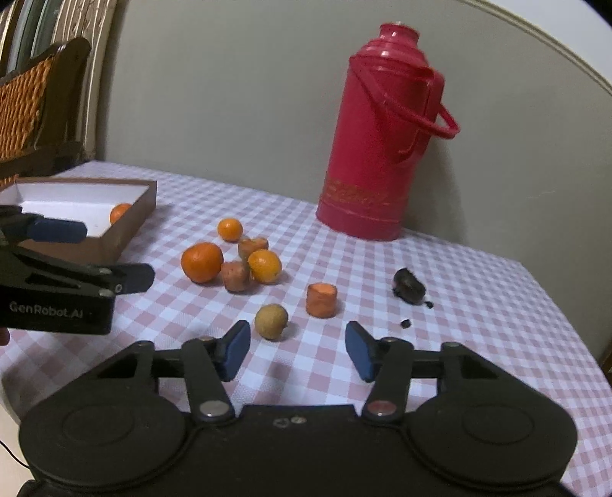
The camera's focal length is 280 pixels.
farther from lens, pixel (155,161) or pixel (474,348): pixel (155,161)
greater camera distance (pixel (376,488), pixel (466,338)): pixel (466,338)
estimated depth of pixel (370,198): 419 millimeters
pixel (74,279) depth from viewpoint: 100 millimeters
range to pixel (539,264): 507 millimeters
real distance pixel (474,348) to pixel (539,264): 484 millimeters
